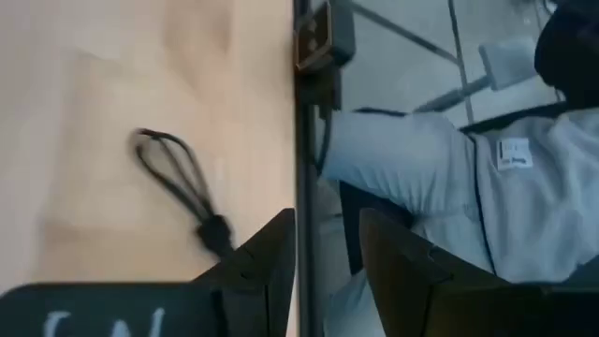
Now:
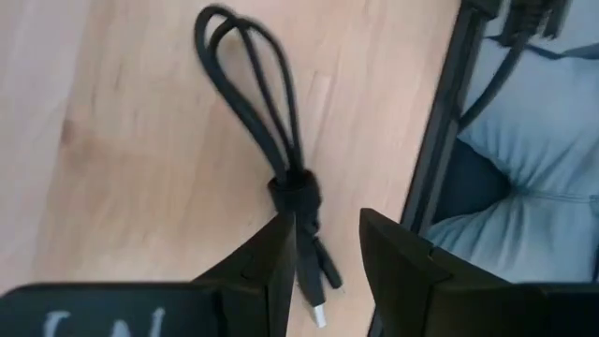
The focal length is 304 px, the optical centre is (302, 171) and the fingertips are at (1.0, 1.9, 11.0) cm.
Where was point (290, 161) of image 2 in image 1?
[207, 211]
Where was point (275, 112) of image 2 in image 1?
[190, 183]
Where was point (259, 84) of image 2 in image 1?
[176, 168]
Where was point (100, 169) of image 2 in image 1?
[69, 245]
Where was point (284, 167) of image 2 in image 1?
[205, 216]
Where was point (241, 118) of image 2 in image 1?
[170, 188]
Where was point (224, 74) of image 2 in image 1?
[151, 167]
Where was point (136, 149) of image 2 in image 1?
[94, 225]
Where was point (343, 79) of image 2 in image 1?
[231, 156]
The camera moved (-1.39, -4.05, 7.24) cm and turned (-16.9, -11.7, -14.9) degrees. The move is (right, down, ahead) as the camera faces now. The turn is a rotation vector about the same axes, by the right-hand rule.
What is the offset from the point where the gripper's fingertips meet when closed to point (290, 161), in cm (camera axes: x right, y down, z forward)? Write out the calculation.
Same point in image 1: (207, 211)
Lens distortion: small
Without the rotation = (207, 211) rotated by (16.9, 11.7, 14.9) degrees = (275, 104)
Shift in y = 104 − 161 = -57 px
Pixels from centre = 104 − 171 = -67 px
Depth = (focal length × move down − pixels from centre × move ahead) / shift = (304 × (-4.05) − (-67) × 7.24) / (-57) = (-1231.2 − (-485.08)) / (-57) = -746.12 / (-57) = 13.1 cm
Right of the camera = (x − centre x) × depth / focal length = (290 − 302) × 13.1 / 304 = -0.5 cm
Down from the camera = (y − centre y) × depth / focal length = (161 − 171) × 13.1 / 304 = -0.4 cm
Offset = (right, down, depth) − fingertips = (-0.5, -0.4, 13.1) − (1.0, 1.9, 11.0) = (-1.5, -2.3, 2.1) cm
Would closing now pinch that exact spot? no
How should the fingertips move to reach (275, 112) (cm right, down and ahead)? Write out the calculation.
Same point in image 1: (190, 183)
Lens distortion: small
Without the rotation = (190, 183) rotated by (16.9, 11.7, 14.9) degrees = (265, 73)
Shift in y = 73 − 112 = -39 px
Pixels from centre = 73 − 171 = -98 px
Depth = (focal length × move down − pixels from centre × move ahead) / shift = (304 × (-4.05) − (-98) × 7.24) / (-39) = (-1231.2 − (-709.52)) / (-39) = -521.68 / (-39) = 13.4 cm
Right of the camera = (x − centre x) × depth / focal length = (275 − 302) × 13.4 / 304 = -1.2 cm
Down from the camera = (y − centre y) × depth / focal length = (112 − 171) × 13.4 / 304 = -2.6 cm
Offset = (right, down, depth) − fingertips = (-1.2, -2.6, 13.4) − (1.0, 1.9, 11.0) = (-2.2, -4.5, 2.4) cm
Would closing now pinch that exact spot? no
